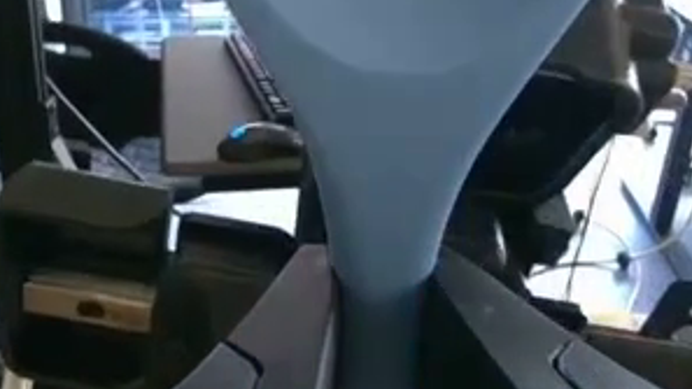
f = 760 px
A string stretched from the surface at column 346, row 192 to the surface at column 133, row 117 would measure 60 in.
In this image, the depth of the surface at column 346, row 192 is roughly 3 in.
Relative to the surface at column 292, row 164, the surface at column 620, row 157 is further back by 88 in.
The surface at column 378, row 231 lies at a distance from the surface at column 292, row 164 of about 39 in.
The estimated depth of the surface at column 315, row 378 from the camera is 3 in.
Measured from the camera, the surface at column 133, row 117 is 61 in away.
Straight-line distance, the surface at column 315, row 378 to the surface at column 620, row 157: 136 in.
